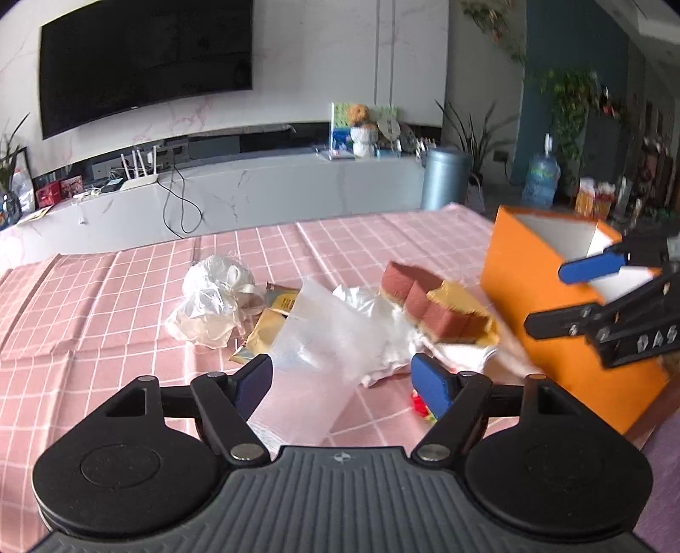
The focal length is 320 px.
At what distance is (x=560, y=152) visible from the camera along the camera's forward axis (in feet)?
6.679

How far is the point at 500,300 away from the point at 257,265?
33.6 cm

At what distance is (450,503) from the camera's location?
0.046 m

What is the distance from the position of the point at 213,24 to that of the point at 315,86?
2.162 feet

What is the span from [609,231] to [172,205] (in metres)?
1.571

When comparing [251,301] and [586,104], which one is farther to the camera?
[586,104]

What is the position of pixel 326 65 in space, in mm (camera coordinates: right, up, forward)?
(-87, 1156, 1422)

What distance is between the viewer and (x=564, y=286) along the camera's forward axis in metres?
0.242

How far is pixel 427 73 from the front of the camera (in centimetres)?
159.3

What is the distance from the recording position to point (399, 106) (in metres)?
1.670

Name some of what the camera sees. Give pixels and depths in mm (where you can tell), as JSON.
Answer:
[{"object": "brown sponge", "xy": [420, 297], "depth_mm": 292}, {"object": "gold packet", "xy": [272, 320], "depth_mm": 289}, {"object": "knitted toy", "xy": [420, 406]}, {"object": "orange box", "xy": [520, 276], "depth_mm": 319}, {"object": "clear plastic bag", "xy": [323, 337]}, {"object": "pink checked cloth", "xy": [106, 306], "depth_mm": 356}]

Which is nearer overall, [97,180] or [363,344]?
[363,344]

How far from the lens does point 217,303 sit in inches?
11.20

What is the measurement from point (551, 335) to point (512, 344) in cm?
18.0

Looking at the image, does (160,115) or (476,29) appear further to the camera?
(476,29)

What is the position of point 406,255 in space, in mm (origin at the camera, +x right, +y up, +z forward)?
(98, 41, 487)

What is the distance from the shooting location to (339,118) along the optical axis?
1587 mm

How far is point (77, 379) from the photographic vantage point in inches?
9.74
